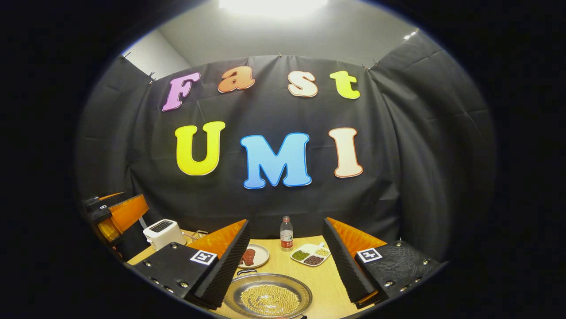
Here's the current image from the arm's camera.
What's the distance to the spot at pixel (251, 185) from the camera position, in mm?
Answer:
703mm
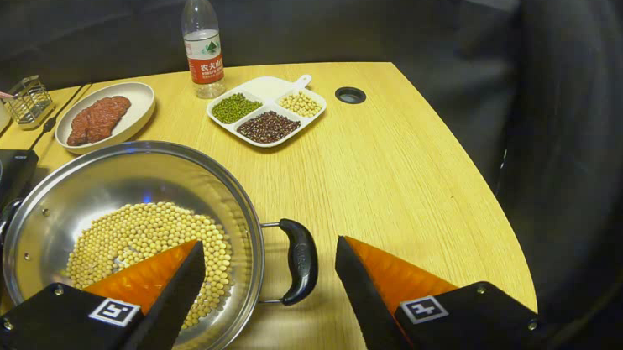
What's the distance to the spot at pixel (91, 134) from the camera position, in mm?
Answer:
331mm
